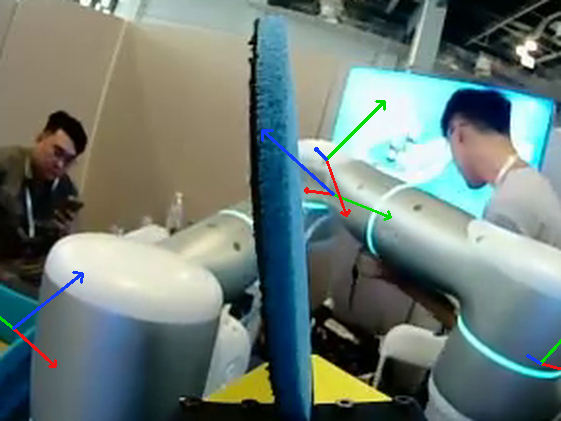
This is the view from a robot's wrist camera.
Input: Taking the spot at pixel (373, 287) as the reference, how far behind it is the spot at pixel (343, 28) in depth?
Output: 4.87 m
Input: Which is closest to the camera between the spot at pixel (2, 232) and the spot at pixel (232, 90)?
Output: the spot at pixel (2, 232)
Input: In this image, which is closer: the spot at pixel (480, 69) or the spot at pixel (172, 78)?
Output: the spot at pixel (172, 78)
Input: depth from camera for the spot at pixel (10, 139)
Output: 2.11 m
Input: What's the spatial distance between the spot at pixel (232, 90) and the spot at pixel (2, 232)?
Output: 1.51 m
